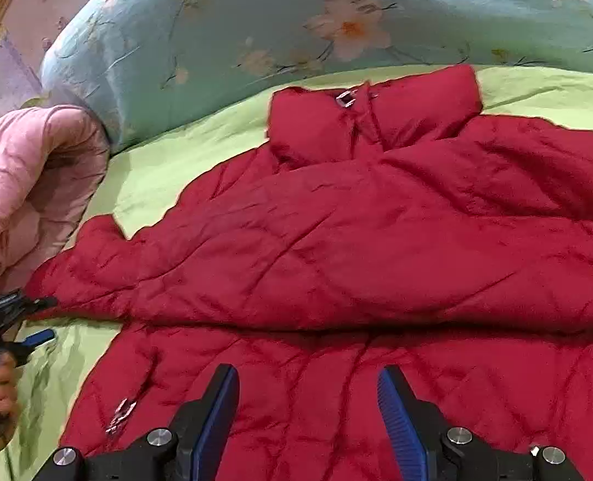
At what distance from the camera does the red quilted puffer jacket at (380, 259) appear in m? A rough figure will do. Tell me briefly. The camera is 0.20 m from the red quilted puffer jacket at (380, 259).
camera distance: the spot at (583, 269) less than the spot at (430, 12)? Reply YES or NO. YES
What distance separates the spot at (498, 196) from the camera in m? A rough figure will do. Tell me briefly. 0.22 m or so.
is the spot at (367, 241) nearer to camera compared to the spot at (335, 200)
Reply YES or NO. YES
